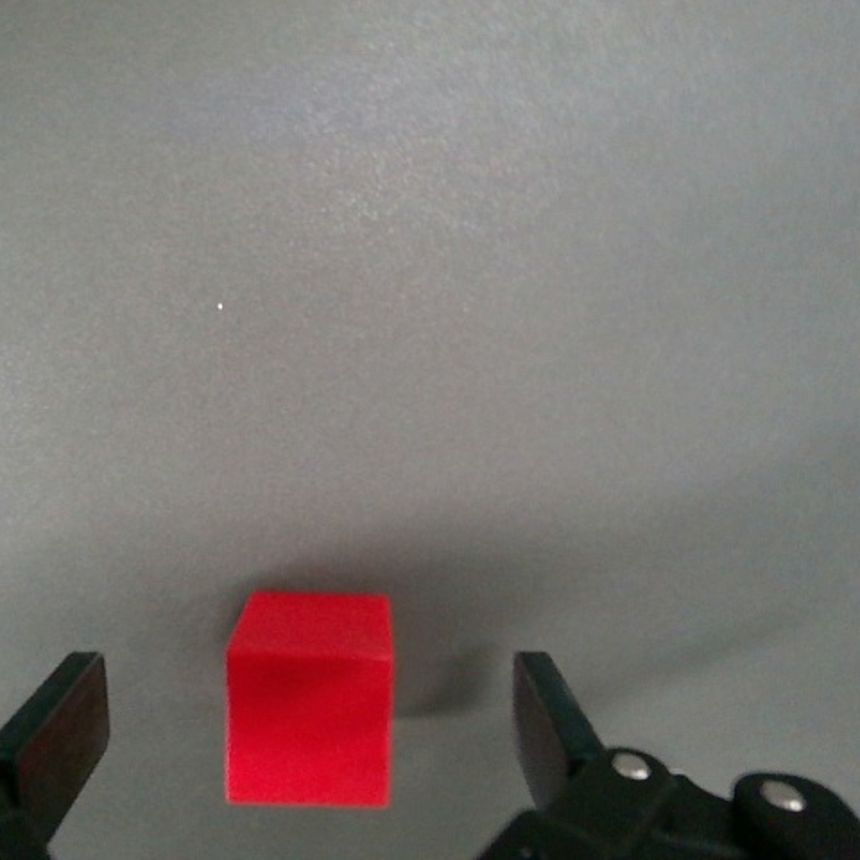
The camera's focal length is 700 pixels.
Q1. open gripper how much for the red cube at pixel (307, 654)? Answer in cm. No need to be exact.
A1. 3 centimeters

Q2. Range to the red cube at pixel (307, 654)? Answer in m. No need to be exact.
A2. 0.14 meters

